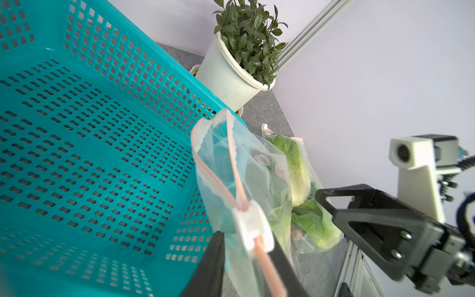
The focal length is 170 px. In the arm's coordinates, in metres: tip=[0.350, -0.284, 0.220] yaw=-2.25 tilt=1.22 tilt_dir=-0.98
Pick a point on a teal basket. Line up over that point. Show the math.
Teal basket: pixel (106, 230)
Going straight down, the gripper lands at: (143, 262)
Error right in the image ~ -0.054 m
Error up in the image ~ 0.030 m
Image right, in the arm's axes = (cos(yaw), sin(yaw)) = (cos(-2.25), sin(-2.25)) = (-0.628, -0.778)
Image up, in the arm's axes = (-sin(yaw), cos(yaw)) = (0.778, -0.628)
Move = error right * image right + error up * image up = -0.054 * (-0.628, -0.778) + 0.030 * (0.778, -0.628) = (0.057, 0.023) m
Goal = tip + move = (0.350, -0.284) + (0.057, 0.023) = (0.407, -0.261) m
Length of the move = sqrt(0.057**2 + 0.023**2) = 0.061 m
Lined up to begin with (within 0.02 m)? 0.061 >= 0.02, so no
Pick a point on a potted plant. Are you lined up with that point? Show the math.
Potted plant: pixel (238, 68)
Going straight down, the gripper lands at: (143, 262)
Error right in the image ~ 0.034 m
Error up in the image ~ 0.274 m
Image right, in the arm's axes = (cos(yaw), sin(yaw)) = (cos(-2.25), sin(-2.25)) = (-0.628, -0.778)
Image up, in the arm's axes = (-sin(yaw), cos(yaw)) = (0.778, -0.628)
Move = error right * image right + error up * image up = 0.034 * (-0.628, -0.778) + 0.274 * (0.778, -0.628) = (0.192, -0.199) m
Goal = tip + move = (0.350, -0.284) + (0.192, -0.199) = (0.542, -0.483) m
Length of the move = sqrt(0.192**2 + (-0.199)**2) = 0.277 m
Lined up (within 0.02 m)? 0.277 >= 0.02, so no
